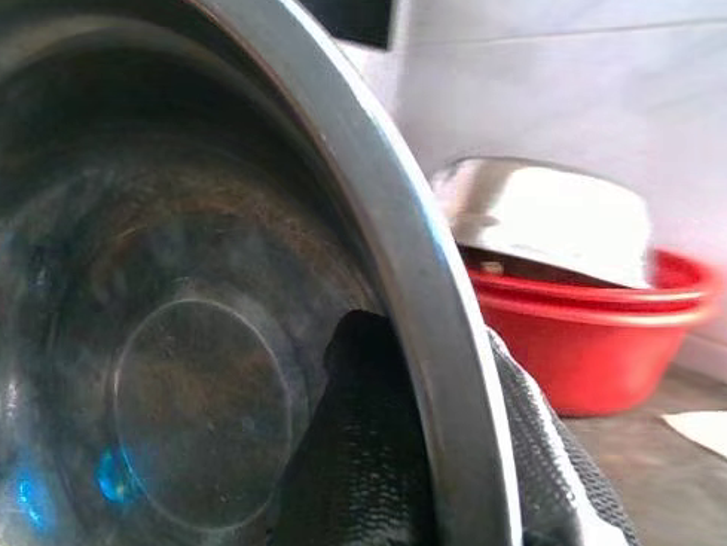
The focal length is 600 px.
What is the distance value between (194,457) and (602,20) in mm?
672

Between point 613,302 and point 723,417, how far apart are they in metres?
0.160

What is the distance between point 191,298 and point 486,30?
0.754 m

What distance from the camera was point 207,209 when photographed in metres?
0.118

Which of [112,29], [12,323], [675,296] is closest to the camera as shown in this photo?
[112,29]

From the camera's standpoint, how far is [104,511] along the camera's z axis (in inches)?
5.24

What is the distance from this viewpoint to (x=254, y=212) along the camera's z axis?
113mm

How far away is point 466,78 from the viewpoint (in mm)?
810

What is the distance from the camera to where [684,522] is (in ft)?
1.083

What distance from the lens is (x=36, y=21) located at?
9.5 centimetres

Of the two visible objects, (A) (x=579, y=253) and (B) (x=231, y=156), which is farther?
(A) (x=579, y=253)

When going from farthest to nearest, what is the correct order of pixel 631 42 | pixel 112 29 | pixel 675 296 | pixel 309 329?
pixel 631 42 → pixel 675 296 → pixel 309 329 → pixel 112 29

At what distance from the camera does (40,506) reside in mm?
134

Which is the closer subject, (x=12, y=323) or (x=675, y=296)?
(x=12, y=323)

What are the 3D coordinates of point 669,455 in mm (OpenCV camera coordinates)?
(206, 123, 404)

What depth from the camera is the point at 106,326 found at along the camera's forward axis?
0.133 meters

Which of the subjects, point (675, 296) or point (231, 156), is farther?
point (675, 296)

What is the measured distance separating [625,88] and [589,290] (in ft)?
1.100

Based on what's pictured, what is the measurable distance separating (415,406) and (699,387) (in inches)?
21.89

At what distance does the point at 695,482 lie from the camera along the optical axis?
0.373m

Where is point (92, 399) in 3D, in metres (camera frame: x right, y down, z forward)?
(-0.061, 0.029, 0.135)

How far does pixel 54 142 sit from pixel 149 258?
2.9 centimetres

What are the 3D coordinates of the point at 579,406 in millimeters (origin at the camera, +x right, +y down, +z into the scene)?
(156, 97, 436)
